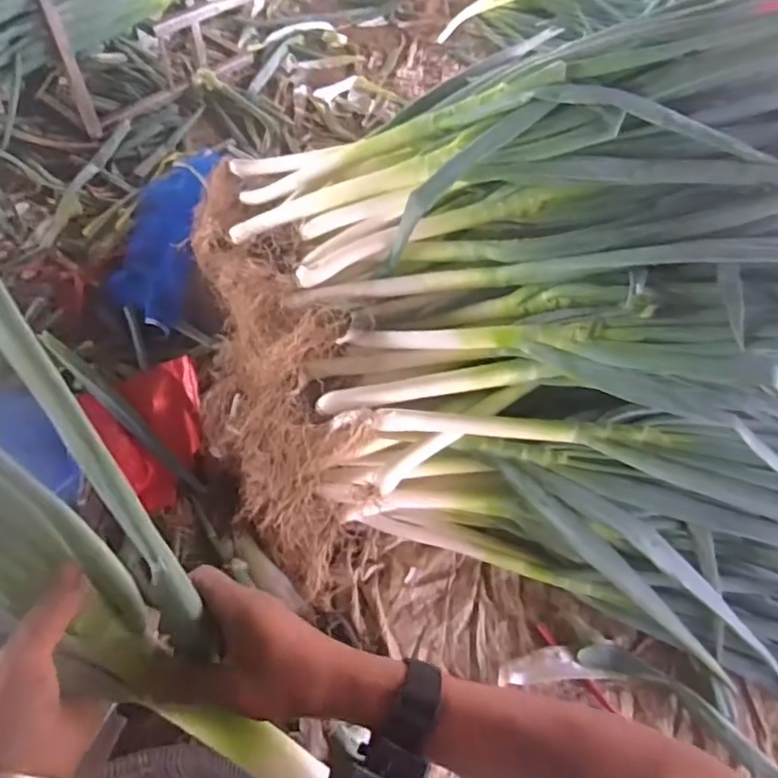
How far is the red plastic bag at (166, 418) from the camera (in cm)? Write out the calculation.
Endpoints: (125, 379), (173, 505)
Real span: about 22.2 cm
Apparent span = sqrt((173 - 125)^2 + (505 - 379)^2) = 135 px
Focal length: about 590 px
Distance = focal length * real span / apparent span = 590 * 22.2 / 135 = 97.0 cm
